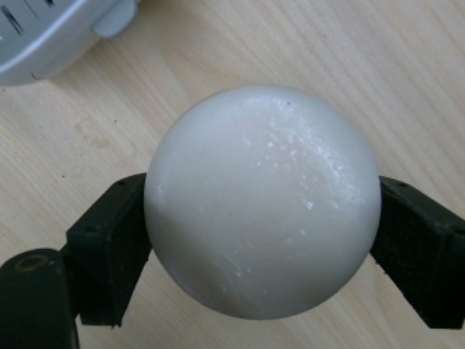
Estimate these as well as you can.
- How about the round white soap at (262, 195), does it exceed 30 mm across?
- yes
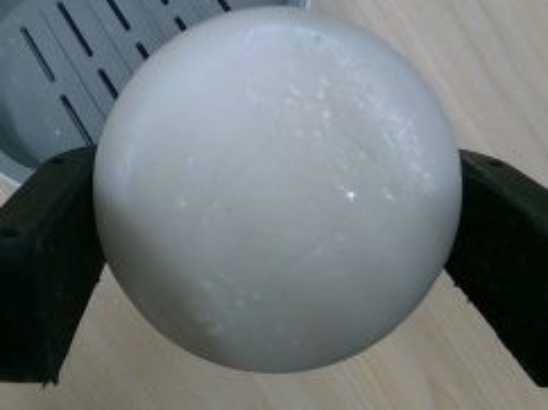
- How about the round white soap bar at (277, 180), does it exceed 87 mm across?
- no
